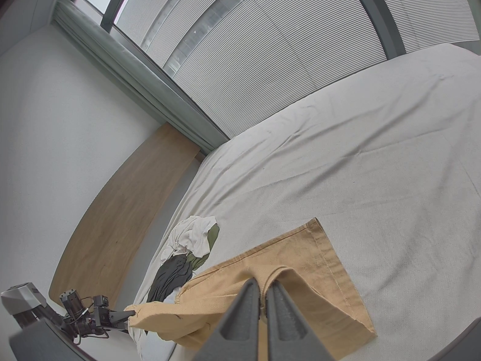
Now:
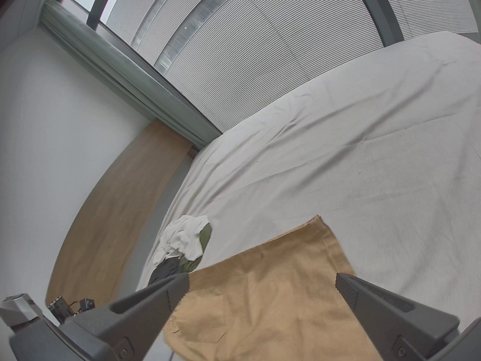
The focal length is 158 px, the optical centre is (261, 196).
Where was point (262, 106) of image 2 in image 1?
[269, 114]
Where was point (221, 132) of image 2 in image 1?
[229, 138]
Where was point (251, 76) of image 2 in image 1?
[260, 86]
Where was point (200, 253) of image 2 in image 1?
[207, 250]
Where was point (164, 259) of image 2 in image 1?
[172, 256]
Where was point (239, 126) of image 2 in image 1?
[246, 133]
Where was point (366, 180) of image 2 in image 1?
[359, 189]
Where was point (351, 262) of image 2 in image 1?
[341, 259]
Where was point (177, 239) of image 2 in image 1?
[186, 238]
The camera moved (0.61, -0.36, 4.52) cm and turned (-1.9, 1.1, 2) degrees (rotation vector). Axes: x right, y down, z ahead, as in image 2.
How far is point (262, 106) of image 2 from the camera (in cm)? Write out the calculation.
Match in image 1: (269, 114)
Lens distortion: too large to triangulate
Depth by eye ≈ 100.8 cm
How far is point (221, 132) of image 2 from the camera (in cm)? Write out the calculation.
Match in image 1: (229, 138)
Lens distortion: small
With the camera's turn undone = (229, 138) rotated by (1.9, -1.1, -2) degrees = (223, 133)
Disparity in x = 223 - 221 = 2 px, too small to triangulate
Depth by eye ≈ 124.6 cm
